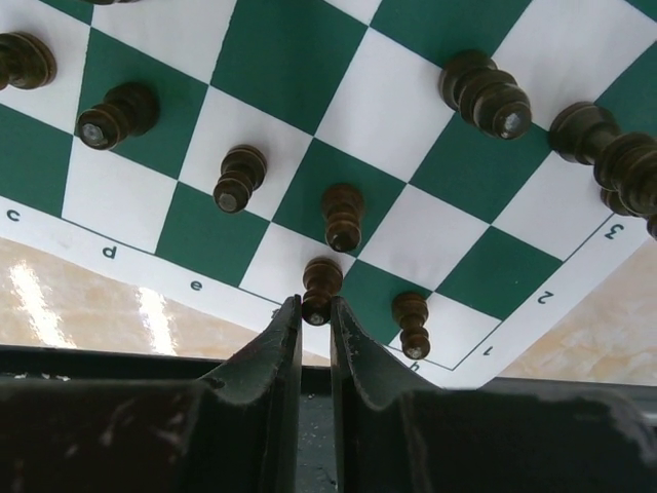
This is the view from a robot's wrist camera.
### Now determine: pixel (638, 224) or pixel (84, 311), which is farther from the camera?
pixel (84, 311)

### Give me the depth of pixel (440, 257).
16.1 centimeters

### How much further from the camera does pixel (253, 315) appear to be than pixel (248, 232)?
2.4 centimeters

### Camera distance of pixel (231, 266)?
16.7 centimeters

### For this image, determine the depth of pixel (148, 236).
16.0 centimeters

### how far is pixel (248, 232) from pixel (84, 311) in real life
9.4 centimeters

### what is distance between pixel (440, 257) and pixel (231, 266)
8.6 centimeters

